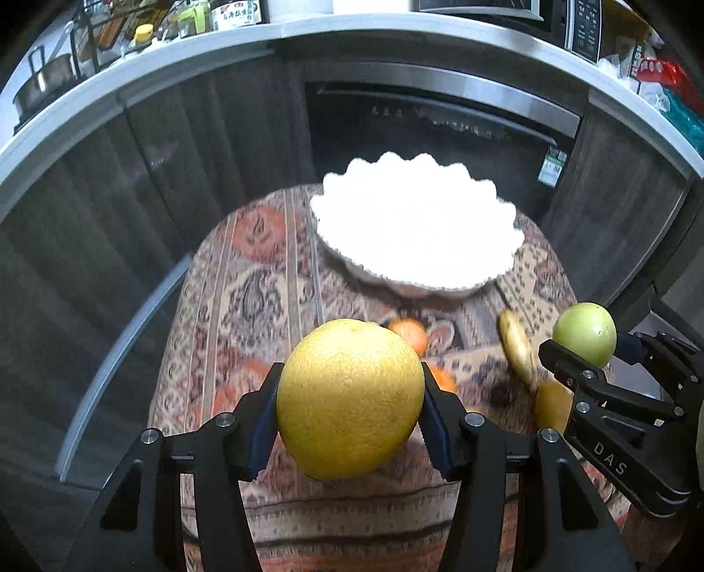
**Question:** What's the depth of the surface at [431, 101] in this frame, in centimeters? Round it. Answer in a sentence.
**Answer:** The distance from the camera to the surface at [431, 101] is 42 cm.

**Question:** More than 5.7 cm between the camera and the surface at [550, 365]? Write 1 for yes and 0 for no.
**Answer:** 1

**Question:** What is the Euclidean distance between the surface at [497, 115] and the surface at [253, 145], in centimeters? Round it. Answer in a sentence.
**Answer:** The surface at [497, 115] and the surface at [253, 145] are 51 cm apart.

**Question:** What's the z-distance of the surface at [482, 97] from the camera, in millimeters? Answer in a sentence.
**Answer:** The surface at [482, 97] has a depth from the camera of 355 mm.

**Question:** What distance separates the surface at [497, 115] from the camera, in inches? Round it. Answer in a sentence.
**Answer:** The surface at [497, 115] lies at roughly 15 in from the camera.

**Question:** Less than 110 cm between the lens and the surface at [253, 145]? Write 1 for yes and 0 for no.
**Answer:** 1

